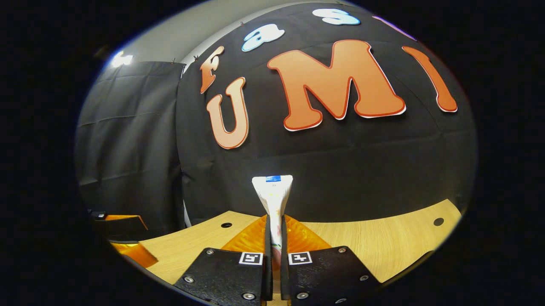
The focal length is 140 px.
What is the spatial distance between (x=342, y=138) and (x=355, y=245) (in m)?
0.331

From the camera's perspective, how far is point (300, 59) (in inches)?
11.85

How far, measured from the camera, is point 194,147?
65.1cm

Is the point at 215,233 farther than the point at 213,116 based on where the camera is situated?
No

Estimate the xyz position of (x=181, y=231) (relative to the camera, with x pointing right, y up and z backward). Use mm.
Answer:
(-405, -370, -399)

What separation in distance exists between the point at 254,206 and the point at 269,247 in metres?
0.494

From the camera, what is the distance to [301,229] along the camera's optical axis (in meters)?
0.103

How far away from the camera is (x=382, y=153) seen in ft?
0.866

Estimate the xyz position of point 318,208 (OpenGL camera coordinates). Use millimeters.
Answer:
(143, -187, -393)

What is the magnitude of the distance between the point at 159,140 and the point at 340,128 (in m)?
0.876

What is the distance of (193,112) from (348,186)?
0.835 metres

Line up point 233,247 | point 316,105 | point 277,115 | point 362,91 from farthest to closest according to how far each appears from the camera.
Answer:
point 277,115 > point 316,105 > point 362,91 > point 233,247

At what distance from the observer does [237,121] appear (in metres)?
0.488

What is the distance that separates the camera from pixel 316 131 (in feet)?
1.134

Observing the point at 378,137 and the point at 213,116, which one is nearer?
the point at 378,137

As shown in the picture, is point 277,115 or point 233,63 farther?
point 233,63

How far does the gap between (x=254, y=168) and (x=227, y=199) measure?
0.962 ft

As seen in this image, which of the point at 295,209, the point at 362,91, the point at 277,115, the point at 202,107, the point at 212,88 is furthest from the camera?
the point at 202,107

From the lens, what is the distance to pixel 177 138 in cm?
66.8

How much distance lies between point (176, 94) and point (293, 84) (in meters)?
0.859

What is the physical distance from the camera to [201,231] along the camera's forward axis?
42.2 centimetres

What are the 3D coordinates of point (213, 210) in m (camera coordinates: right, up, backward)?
(-0.342, -0.340, -0.655)

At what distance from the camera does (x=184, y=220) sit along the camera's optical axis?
0.653 meters
